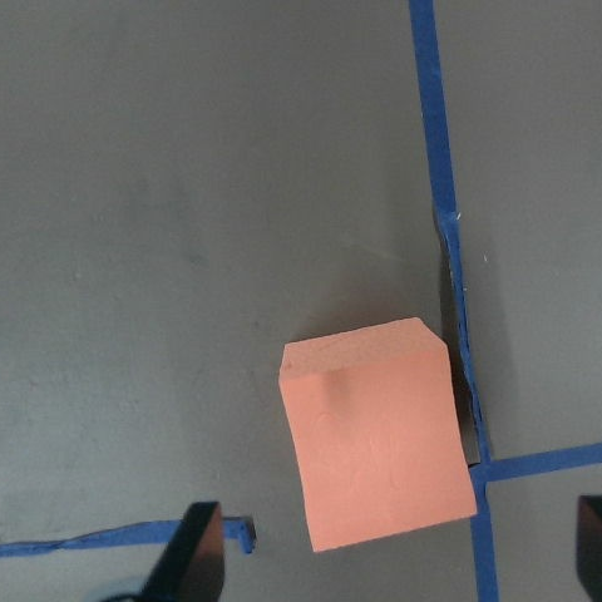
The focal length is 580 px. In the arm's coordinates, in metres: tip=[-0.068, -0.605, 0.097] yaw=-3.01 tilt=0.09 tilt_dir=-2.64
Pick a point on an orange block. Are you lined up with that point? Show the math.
Orange block: at (368, 394)
Going straight down, the gripper lands at: (379, 465)
Error right in the picture ≈ -0.004 m
Error up in the picture ≈ 0.026 m
Picture right, in the arm's axes = (cos(yaw), sin(yaw)) = (cos(-3.01), sin(-3.01)) = (-0.991, -0.131)
Picture up, in the arm's axes = (-sin(yaw), cos(yaw)) = (0.131, -0.991)
Move = error right × picture right + error up × picture up = -0.004 × (-0.991, -0.131) + 0.026 × (0.131, -0.991) = (0.007, -0.025) m
Target = tip + move = (-0.068, -0.605) + (0.007, -0.025) = (-0.061, -0.630) m
Distance to move = √(0.007² + (-0.025)²) = 0.026 m
Lined up (within 0.02 m)? 0.026 ≥ 0.02, so no
